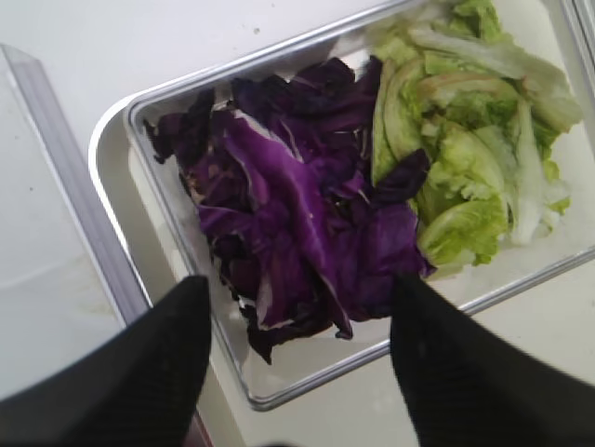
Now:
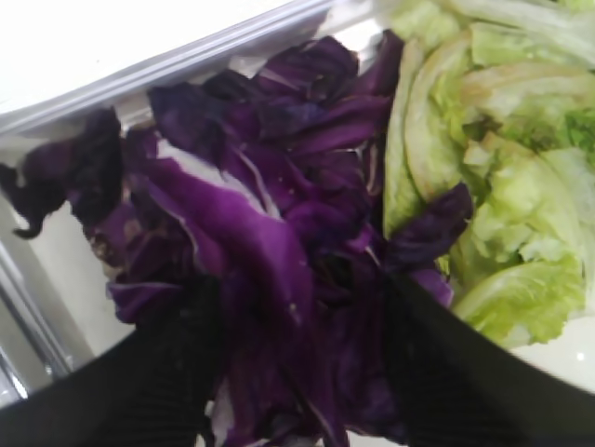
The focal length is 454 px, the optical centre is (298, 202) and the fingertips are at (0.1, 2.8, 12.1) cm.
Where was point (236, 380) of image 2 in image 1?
[274, 271]
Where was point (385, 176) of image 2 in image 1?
[372, 145]
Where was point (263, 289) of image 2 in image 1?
[292, 208]
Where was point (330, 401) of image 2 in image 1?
[336, 289]
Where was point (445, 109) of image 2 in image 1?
[409, 101]
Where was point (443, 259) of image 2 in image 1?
[413, 204]
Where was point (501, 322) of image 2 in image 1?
[453, 245]
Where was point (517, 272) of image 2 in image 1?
[461, 208]
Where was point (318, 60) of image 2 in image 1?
[329, 72]
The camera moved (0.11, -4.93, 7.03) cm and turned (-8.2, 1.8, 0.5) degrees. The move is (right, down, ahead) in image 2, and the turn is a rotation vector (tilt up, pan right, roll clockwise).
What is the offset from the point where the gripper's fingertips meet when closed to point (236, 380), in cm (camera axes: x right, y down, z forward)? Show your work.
Match in image 1: (274, 271)
Lens distortion: small
Corrected for the turn = (274, 271) rotated by (8.2, -1.8, -0.5) degrees = (260, 206)
Disparity in y = 206 − 380 = -174 px
Pixels from centre = 206 − 202 = 4 px
Depth = (focal length × move down − pixels from centre × move ahead) ÷ disparity = (454 × (-4.93) − 4 × 7.03) ÷ (-174) = (-2238.22 − 28.12) ÷ (-174) = -2266.34 ÷ (-174) = 13.0 cm
Right of the camera = (x − centre x) × depth ÷ focal length = (236 − 298) × 13.0 ÷ 454 = -1.8 cm
Down from the camera = (y − centre y) × depth ÷ focal length = (380 − 202) × 13.0 ÷ 454 = 5.1 cm
From the fingertips = (right, down, depth) − fingertips = (-1.8, 5.1, 13.0) − (0.1, 2.8, 12.1) = (-1.9, 2.3, 0.9) cm
Is that point where the fingertips would close? no
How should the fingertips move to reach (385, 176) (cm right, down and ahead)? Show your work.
Match in image 1: (372, 145)
Lens distortion: small
Corrected for the turn = (372, 145) rotated by (8.2, -1.8, -0.5) degrees = (359, 77)
Disparity in y = 77 − 176 = -99 px
Pixels from centre = 77 − 202 = -125 px
Depth = (focal length × move down − pixels from centre × move ahead) ÷ disparity = (454 × (-4.93) − (-125) × 7.03) ÷ (-99) = (-2238.22 − (-878.75)) ÷ (-99) = -1359.47 ÷ (-99) = 13.7 cm
Right of the camera = (x − centre x) × depth ÷ focal length = (385 − 298) × 13.7 ÷ 454 = 2.6 cm
Down from the camera = (y − centre y) × depth ÷ focal length = (176 − 202) × 13.7 ÷ 454 = -0.8 cm
From the fingertips = (right, down, depth) − fingertips = (2.6, -0.8, 13.7) − (0.1, 2.8, 12.1) = (2.5, -3.6, 1.6) cm
Is that point where the fingertips would close? no
